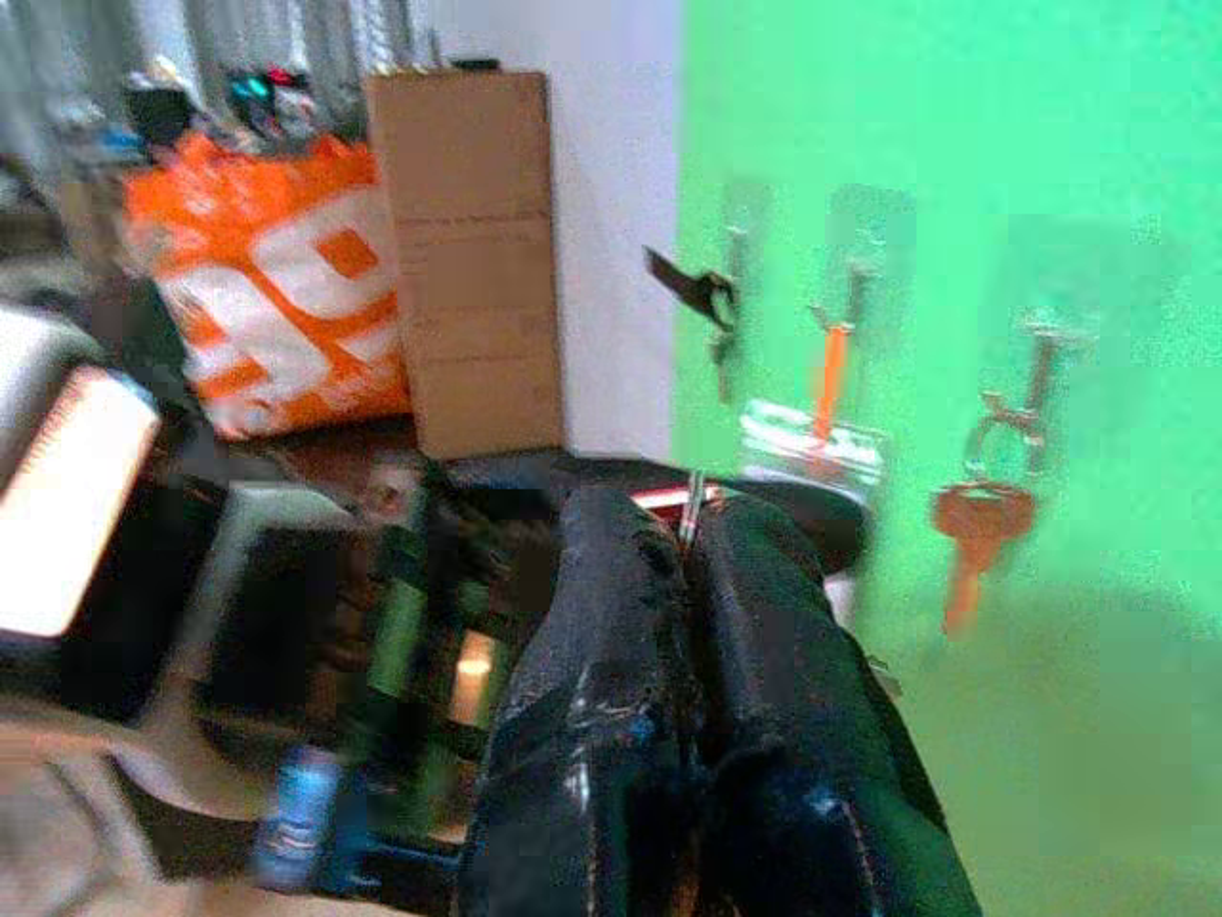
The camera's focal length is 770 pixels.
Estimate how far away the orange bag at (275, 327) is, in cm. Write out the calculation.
Physical size ≈ 30.3 cm
Endpoints: (247, 157), (292, 429)
Apparent size = √((292 - 247)² + (429 - 157)²) = 276 px
Distance = focal length · physical size / apparent size = 770 · 30.3 / 276 = 84.5 cm
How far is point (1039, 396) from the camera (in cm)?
18.9
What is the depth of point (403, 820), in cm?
13.3
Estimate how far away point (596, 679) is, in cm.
6.2
